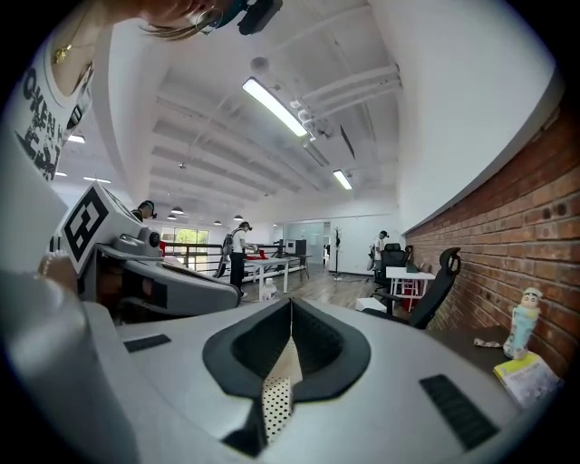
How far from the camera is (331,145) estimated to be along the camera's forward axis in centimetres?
212.0

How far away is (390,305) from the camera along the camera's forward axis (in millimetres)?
1067

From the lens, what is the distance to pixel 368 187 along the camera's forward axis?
4414mm

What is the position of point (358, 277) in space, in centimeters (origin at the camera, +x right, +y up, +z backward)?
(223.5, -155.5, -420.2)

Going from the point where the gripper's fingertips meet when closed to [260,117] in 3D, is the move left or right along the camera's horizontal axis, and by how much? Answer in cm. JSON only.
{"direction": "left", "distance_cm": 60.1}

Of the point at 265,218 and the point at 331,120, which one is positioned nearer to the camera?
the point at 331,120

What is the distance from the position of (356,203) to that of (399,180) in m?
1.816

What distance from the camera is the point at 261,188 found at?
5540 millimetres

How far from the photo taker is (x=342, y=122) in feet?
6.723

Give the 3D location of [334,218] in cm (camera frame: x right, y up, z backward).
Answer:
(165.3, 48.7, -510.3)

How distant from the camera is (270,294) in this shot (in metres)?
0.600

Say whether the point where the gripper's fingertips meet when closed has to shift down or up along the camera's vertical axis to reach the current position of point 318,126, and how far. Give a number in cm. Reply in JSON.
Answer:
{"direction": "up", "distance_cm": 173.5}

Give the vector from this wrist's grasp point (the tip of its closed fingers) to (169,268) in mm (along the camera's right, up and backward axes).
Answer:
(-130, 12, -13)

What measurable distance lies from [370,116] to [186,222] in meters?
7.013

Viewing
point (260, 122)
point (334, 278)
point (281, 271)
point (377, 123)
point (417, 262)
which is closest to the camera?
point (377, 123)

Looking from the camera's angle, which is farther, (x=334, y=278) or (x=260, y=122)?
(x=334, y=278)

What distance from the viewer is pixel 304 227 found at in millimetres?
5668

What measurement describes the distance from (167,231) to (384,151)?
7.636 meters

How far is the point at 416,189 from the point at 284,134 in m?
2.762

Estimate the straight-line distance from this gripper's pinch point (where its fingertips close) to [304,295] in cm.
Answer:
306.4

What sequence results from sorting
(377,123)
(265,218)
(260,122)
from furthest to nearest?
1. (265,218)
2. (260,122)
3. (377,123)

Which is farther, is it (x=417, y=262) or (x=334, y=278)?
(x=334, y=278)

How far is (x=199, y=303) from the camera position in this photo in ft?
0.293

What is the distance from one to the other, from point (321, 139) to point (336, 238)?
3.619 meters

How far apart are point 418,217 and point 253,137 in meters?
3.587

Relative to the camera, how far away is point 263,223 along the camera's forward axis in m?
6.359

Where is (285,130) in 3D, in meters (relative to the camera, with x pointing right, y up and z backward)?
(-0.127, 2.166, -2.554)
